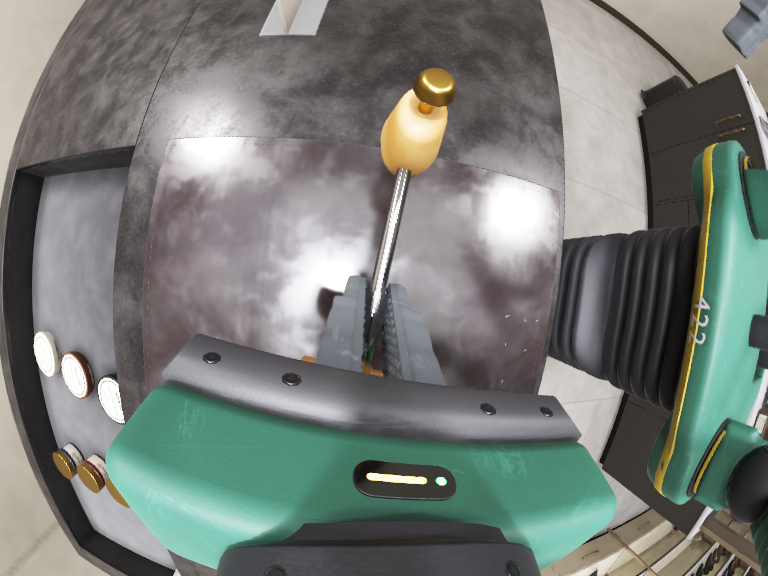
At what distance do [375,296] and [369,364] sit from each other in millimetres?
39

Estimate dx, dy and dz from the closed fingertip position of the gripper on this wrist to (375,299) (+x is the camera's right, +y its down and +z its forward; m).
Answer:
(0.002, 0.000, -0.023)

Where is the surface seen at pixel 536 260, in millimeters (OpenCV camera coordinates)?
(147, -27, 262)

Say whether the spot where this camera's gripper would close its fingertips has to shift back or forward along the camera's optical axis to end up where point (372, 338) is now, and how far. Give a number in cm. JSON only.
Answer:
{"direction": "back", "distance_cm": 2.2}

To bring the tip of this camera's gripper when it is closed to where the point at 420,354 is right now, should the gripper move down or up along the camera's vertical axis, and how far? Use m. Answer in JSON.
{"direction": "down", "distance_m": 0.019}

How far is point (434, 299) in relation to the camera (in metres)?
0.253

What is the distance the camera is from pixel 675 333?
297 mm

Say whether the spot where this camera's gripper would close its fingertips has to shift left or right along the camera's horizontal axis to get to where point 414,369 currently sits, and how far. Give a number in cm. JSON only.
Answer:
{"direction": "right", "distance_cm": 1.7}

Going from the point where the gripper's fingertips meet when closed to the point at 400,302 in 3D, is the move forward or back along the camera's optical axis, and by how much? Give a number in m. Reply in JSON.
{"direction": "back", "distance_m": 0.031}

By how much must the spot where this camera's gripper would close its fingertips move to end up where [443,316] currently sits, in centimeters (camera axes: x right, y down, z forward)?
(5.8, 1.9, 7.0)

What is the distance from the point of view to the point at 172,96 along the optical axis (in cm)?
21.8

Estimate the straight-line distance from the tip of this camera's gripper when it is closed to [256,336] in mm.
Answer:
122

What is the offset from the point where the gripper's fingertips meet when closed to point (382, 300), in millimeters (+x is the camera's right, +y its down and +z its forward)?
(6, 1, -22)

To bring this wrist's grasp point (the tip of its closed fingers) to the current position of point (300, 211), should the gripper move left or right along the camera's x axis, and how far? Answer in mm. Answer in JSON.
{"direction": "left", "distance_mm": 63}

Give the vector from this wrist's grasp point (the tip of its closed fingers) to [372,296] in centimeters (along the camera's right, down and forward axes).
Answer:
(0.0, -0.1, -2.3)

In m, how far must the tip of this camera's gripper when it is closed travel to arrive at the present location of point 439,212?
0.110

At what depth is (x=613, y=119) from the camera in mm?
1298

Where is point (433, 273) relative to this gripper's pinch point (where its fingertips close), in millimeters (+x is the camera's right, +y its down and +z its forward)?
(49, -18, 66)
